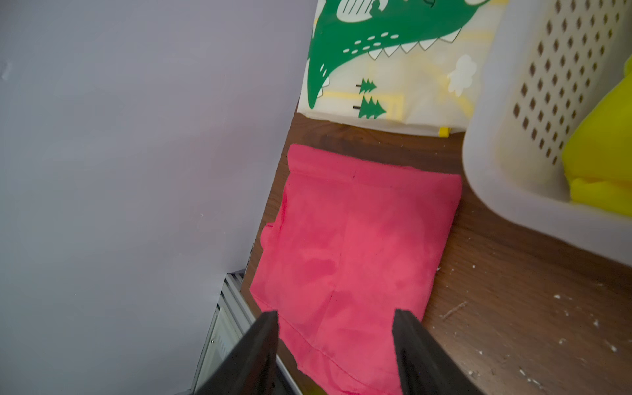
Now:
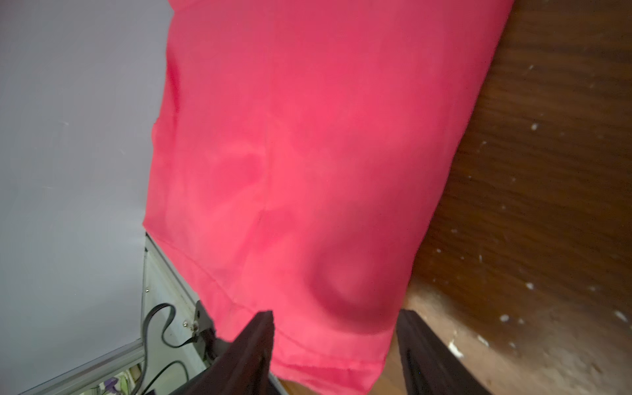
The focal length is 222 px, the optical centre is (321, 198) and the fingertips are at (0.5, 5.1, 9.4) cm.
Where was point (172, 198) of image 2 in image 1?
[272, 274]
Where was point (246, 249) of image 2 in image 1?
[321, 313]
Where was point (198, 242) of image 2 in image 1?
[287, 305]
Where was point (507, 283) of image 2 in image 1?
[466, 347]
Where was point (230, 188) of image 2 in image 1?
[318, 277]
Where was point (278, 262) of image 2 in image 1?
[341, 323]
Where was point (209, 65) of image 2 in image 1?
[311, 207]
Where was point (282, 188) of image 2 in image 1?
[349, 281]
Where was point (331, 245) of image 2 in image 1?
[374, 317]
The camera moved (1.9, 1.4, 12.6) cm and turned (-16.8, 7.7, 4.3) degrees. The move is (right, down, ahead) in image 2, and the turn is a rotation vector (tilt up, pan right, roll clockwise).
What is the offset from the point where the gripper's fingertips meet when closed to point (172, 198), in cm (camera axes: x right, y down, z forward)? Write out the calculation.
Match in image 1: (272, 274)
Lens distortion: small
With the camera's turn undone = (272, 274) rotated by (16.8, -7.7, -4.3) degrees = (247, 212)
Parallax in x = 247 − 172 = 75 px
Pixels from centre = 247 − 321 = -74 px
Depth = (focal length × move right − pixels from centre × move ahead) ÷ parallax = (222 × 1.9 − (-74) × 12.6) ÷ 75 = (421.8 − (-932.4)) ÷ 75 = 1354.2 ÷ 75 = 18.1 cm
Right of the camera ≈ -12.3 cm
Down from the camera ≈ 0.1 cm
Offset = (right, down, depth) − fingertips = (-12.3, 0.1, 18.1) − (0.5, 5.1, 9.4) = (-12.8, -5.0, 8.7) cm
Is that point where the fingertips would close? no
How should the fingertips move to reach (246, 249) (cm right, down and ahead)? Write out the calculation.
Match in image 1: (321, 313)
Lens distortion: small
With the camera's turn undone = (321, 313) rotated by (16.8, -7.7, -4.3) degrees = (298, 241)
Parallax in x = 298 − 246 = 52 px
Pixels from centre = 298 − 321 = -23 px
Depth = (focal length × move right − pixels from centre × move ahead) ÷ parallax = (222 × 1.9 − (-23) × 12.6) ÷ 52 = (421.8 − (-289.8)) ÷ 52 = 711.6 ÷ 52 = 13.7 cm
Right of the camera ≈ -4.7 cm
Down from the camera ≈ 2.9 cm
Offset = (right, down, depth) − fingertips = (-4.7, 2.9, 13.7) − (0.5, 5.1, 9.4) = (-5.2, -2.2, 4.3) cm
Is that point where the fingertips would close? no
